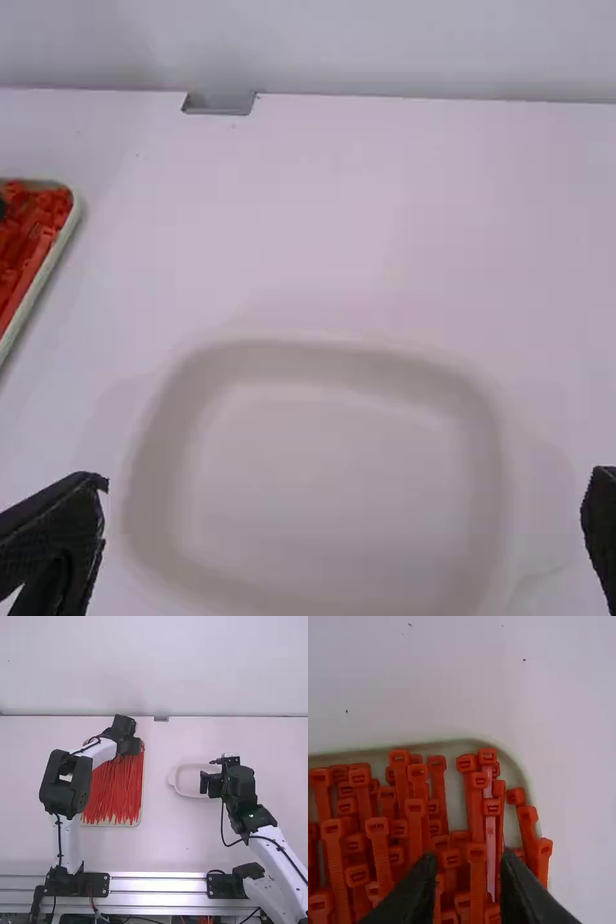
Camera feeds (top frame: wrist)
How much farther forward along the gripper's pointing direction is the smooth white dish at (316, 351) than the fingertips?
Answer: About 17.7 centimeters
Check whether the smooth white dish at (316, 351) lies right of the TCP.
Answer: No
